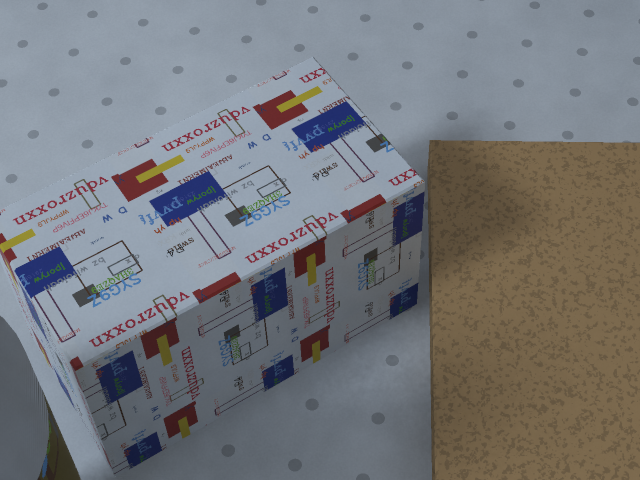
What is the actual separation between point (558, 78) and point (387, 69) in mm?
75

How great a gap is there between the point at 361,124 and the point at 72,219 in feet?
0.338

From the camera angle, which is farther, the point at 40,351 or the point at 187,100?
the point at 187,100

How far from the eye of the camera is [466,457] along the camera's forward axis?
1.369 ft

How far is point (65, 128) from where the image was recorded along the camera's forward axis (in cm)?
53.4

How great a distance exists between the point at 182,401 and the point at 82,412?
0.115 feet

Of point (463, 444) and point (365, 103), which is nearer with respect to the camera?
point (463, 444)

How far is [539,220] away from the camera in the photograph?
1.552ft

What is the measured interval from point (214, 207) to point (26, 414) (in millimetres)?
131

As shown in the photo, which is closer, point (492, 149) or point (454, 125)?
point (492, 149)

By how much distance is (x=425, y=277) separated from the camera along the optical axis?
485 millimetres

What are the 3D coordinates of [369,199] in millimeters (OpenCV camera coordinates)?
(16, -13, 410)

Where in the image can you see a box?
(215, 259)

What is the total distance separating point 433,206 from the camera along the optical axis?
478 millimetres

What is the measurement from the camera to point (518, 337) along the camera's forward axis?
444 millimetres

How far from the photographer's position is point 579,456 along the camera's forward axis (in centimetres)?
41.6

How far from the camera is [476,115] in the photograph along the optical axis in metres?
0.532

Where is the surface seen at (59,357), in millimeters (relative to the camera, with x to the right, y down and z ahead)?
(-85, 38, 404)
